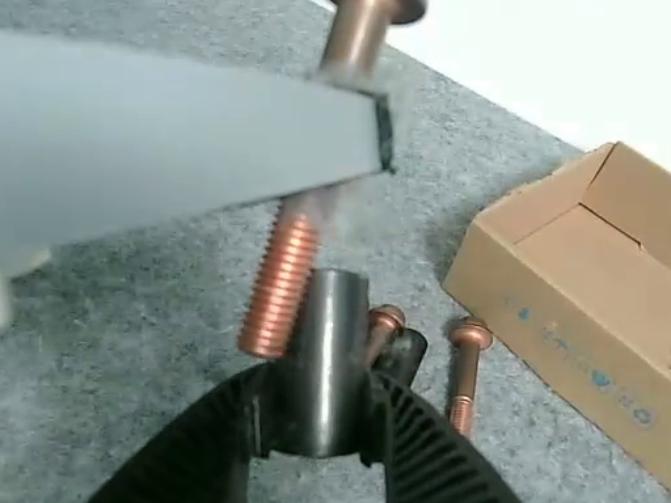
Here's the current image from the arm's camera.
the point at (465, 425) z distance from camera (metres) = 0.247
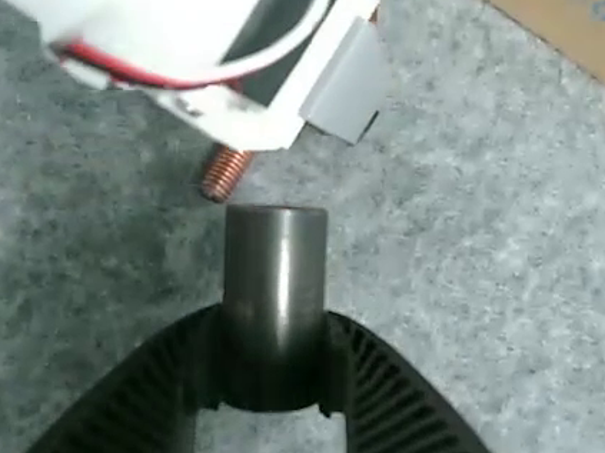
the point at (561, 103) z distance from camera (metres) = 0.210
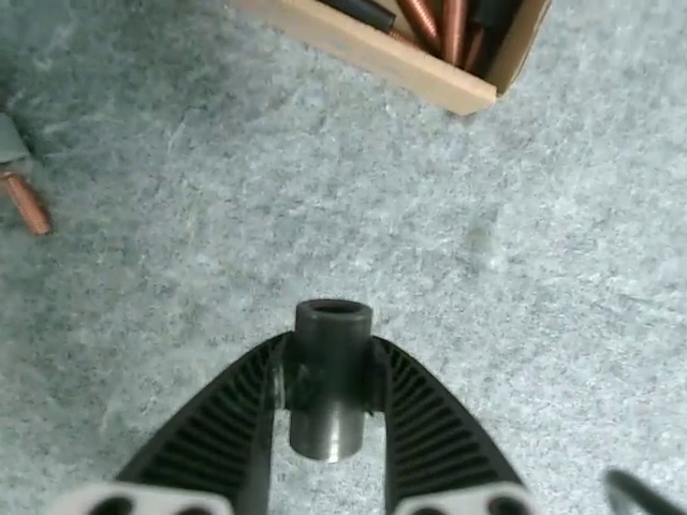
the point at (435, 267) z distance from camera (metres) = 0.226
